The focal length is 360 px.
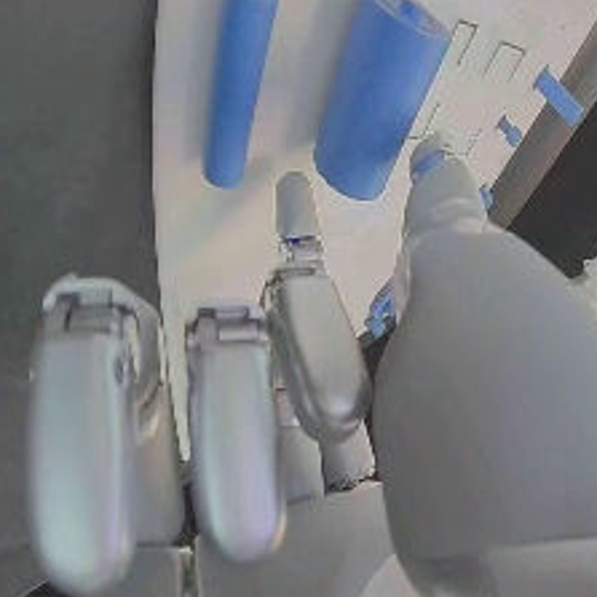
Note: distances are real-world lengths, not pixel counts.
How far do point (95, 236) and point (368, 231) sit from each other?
6.70 inches

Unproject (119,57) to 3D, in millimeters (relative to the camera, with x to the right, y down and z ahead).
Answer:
(-49, -49, 83)

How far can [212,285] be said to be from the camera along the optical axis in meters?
0.169

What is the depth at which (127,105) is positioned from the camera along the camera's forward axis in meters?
0.094

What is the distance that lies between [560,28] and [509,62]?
0.364 ft

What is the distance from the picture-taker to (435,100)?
0.150m

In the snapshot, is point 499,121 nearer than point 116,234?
No

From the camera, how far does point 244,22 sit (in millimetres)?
78

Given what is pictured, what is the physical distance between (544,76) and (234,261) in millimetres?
251

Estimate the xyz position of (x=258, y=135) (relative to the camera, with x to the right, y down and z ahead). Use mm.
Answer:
(-15, -46, 124)

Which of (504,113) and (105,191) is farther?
(504,113)

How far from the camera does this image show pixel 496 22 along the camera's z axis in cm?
15.0

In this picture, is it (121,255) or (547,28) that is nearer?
(121,255)

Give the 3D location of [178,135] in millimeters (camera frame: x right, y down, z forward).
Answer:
(-38, -39, 105)

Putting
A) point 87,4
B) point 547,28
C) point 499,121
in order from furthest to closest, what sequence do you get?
point 499,121 → point 547,28 → point 87,4

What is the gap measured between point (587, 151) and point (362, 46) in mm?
772

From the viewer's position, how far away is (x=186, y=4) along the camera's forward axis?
0.078 meters

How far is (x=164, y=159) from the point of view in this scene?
4.23 inches

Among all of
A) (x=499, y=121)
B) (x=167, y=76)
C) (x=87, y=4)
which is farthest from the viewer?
(x=499, y=121)

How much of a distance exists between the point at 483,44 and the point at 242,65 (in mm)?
121

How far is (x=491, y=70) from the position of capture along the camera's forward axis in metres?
0.151

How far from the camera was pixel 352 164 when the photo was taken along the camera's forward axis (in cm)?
12.6

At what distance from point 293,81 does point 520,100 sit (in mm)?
229
